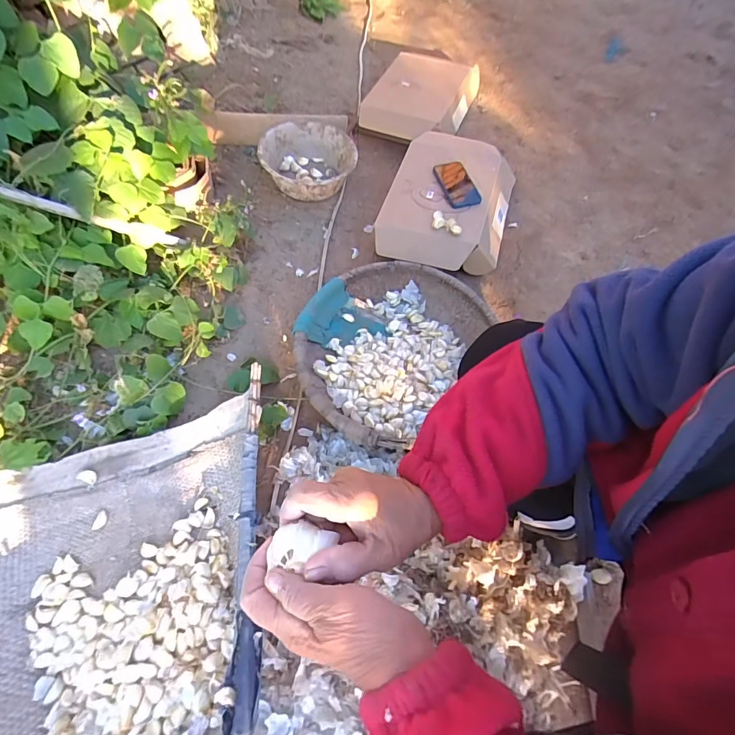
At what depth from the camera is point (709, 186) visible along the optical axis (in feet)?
4.166

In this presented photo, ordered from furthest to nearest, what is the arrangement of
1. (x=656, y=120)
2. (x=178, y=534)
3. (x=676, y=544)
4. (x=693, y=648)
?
(x=656, y=120) → (x=178, y=534) → (x=676, y=544) → (x=693, y=648)

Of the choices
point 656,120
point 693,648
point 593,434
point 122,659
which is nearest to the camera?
point 693,648

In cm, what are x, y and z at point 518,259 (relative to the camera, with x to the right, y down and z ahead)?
(39.1, -28.0, 110.8)

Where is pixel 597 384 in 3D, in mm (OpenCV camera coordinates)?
(181, 13, 336)

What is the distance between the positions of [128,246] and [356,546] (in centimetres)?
92.0

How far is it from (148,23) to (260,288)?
2.864ft

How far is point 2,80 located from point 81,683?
45.27 inches

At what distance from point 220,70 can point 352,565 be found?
159.2 centimetres

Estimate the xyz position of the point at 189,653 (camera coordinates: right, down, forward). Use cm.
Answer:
(-26.6, 42.6, 63.7)

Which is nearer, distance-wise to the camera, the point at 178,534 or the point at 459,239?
the point at 178,534

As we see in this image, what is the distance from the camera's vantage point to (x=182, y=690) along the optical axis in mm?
615

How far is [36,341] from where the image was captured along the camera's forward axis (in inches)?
32.28

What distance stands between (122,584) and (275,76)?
155.4 cm

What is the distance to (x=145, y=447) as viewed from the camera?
2.633ft

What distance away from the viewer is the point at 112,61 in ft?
3.585

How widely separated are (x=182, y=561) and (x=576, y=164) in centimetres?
148.4

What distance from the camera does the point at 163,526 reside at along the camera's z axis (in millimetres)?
763

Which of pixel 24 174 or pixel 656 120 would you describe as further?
pixel 656 120

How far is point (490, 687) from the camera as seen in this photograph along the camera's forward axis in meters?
0.254

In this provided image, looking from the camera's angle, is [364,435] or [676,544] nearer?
[676,544]

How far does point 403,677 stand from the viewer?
0.242 m

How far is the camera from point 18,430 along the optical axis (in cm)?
79.1
